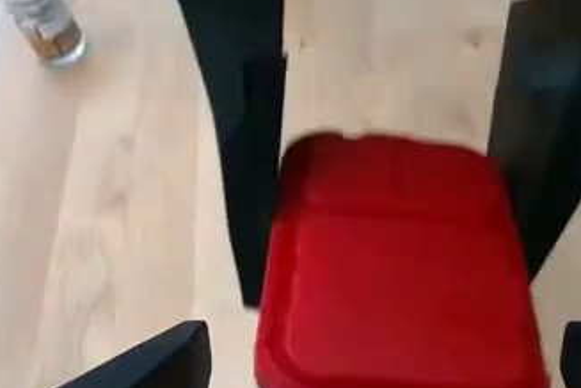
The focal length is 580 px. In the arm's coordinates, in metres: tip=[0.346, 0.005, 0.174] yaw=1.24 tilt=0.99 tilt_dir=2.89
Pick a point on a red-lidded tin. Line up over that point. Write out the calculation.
Red-lidded tin: pixel (402, 371)
Where the gripper would land: (386, 355)
Offset right in the image ~ 0.002 m
Offset up in the image ~ -0.013 m
Image right, in the arm's axes = (cos(yaw), sin(yaw)) = (cos(1.24), sin(1.24)) = (0.325, 0.946)
Image up, in the arm's axes = (-sin(yaw), cos(yaw)) = (-0.946, 0.325)
Move = offset right * image right + offset up * image up = 0.002 * (0.325, 0.946) + (-0.013) * (-0.946, 0.325) = (0.013, -0.002) m
New position = tip + move = (0.346, 0.005) + (0.013, -0.002) = (0.359, 0.003) m
Distance to move = sqrt(0.013**2 + (-0.002)**2) = 0.013 m
Already lined up (within 0.02 m)? 0.013 < 0.02, so yes
